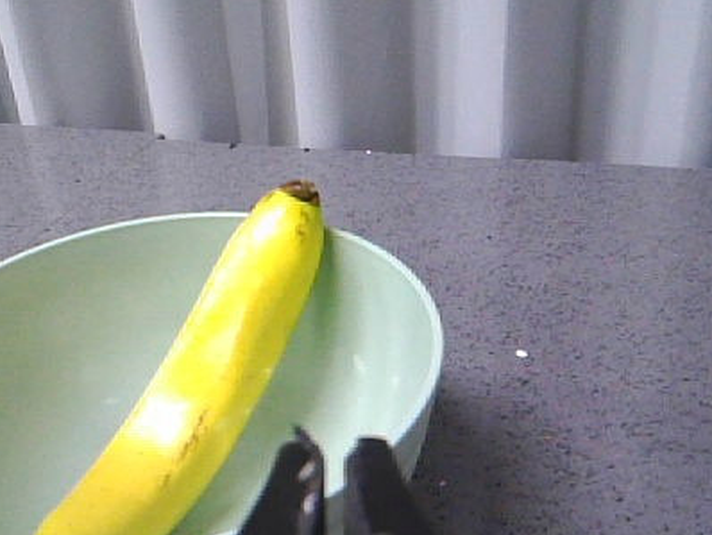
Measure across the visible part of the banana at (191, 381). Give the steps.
True size ≈ 4.1 cm
Opposite edges: (161, 361), (247, 418)
Size in pixels = sqrt((247 - 161)^2 + (418 - 361)^2) = 103 px
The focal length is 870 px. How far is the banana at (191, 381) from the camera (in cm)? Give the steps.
Depth = focal length * true size / size in pixels = 870 * 4.1 / 103 = 34.6 cm
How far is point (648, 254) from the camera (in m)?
0.51
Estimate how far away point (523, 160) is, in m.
0.65
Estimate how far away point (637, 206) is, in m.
0.57
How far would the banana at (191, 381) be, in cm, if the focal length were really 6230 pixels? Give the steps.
Depth = focal length * true size / size in pixels = 6230 * 4.1 / 103 = 248.0 cm
